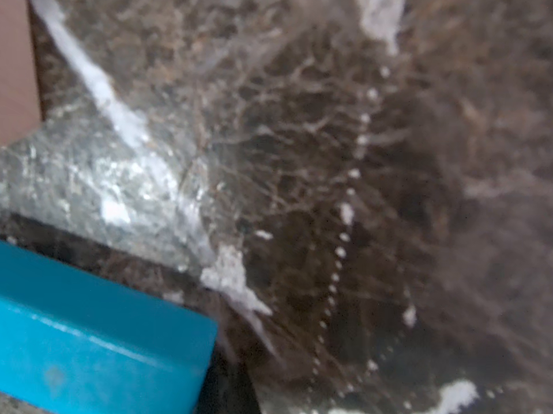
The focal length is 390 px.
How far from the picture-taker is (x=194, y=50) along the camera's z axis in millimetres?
64

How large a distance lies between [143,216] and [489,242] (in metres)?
0.067

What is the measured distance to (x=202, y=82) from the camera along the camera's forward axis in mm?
67

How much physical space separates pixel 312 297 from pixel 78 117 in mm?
60

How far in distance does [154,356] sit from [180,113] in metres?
0.046

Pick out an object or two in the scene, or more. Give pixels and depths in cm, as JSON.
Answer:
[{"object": "teal block", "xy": [70, 346], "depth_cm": 7.9}]

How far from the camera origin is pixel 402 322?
0.290 feet

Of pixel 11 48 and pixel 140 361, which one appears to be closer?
pixel 11 48

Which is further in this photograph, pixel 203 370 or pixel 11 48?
pixel 203 370

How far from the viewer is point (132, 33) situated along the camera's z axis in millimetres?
64

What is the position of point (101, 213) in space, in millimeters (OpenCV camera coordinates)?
(-39, 1, 82)

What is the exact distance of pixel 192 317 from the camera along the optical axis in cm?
8.7

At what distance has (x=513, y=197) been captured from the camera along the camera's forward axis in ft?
0.242

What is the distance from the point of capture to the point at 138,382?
82mm

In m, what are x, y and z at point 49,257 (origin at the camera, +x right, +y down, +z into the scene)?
(-0.055, 0.011, 0.088)

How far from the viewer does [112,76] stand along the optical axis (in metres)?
0.067

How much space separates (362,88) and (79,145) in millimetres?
56
